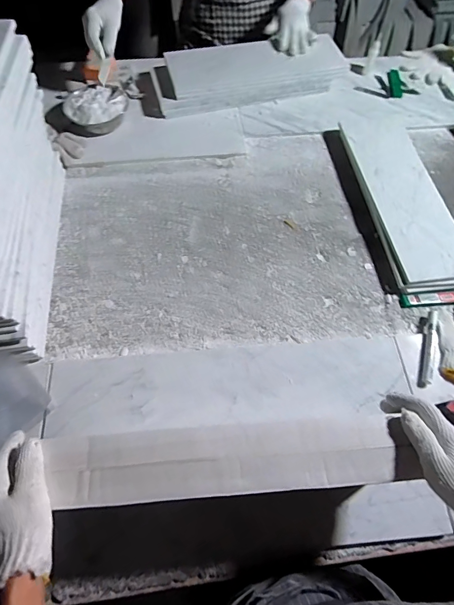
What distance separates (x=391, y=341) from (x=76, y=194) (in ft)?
2.399

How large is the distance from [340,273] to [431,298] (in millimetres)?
175

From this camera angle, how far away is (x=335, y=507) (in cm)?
52.5

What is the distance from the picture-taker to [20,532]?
1.095 ft

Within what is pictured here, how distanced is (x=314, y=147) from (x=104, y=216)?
53.5 cm

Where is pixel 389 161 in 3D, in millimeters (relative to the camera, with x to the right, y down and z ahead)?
(362, -315, 782)

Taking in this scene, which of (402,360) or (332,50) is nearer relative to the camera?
(402,360)

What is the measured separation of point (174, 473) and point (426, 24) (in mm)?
2491

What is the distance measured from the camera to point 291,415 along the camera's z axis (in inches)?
22.60

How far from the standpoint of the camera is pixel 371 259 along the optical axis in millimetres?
733

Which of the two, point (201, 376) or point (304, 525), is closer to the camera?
point (304, 525)

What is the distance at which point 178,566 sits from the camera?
1.634ft

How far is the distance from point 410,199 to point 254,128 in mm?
414

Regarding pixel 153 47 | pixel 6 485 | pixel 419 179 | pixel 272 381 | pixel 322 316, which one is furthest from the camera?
pixel 153 47

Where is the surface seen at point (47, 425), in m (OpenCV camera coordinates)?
(-0.289, 0.197, 0.565)

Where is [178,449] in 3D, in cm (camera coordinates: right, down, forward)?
(-5.7, 17.2, 41.2)

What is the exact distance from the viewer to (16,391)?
57.4cm

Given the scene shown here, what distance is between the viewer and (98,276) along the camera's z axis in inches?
27.67

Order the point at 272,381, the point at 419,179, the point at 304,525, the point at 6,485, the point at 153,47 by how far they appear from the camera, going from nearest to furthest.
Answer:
the point at 6,485 → the point at 304,525 → the point at 272,381 → the point at 419,179 → the point at 153,47

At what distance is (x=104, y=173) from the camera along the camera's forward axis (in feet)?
2.720

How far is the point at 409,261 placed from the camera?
2.201 feet

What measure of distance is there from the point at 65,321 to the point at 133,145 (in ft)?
1.593

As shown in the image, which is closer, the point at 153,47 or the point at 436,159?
the point at 436,159
